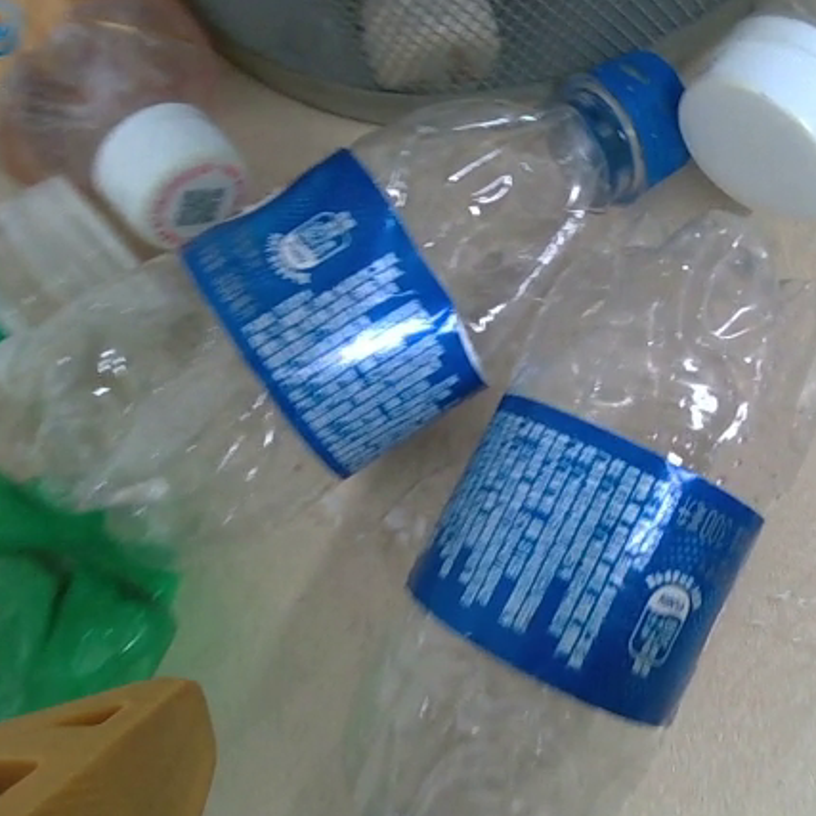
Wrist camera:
Mirror the photo across its vertical centre line. From the blue label seen at (593, 572), which way is the crushed green bottle seen at (20, 597) now, right or left?
right
Reading the objects left to right like words in a sentence, does the blue label seen at (593, 572) come before or after the crushed green bottle seen at (20, 597)?
after
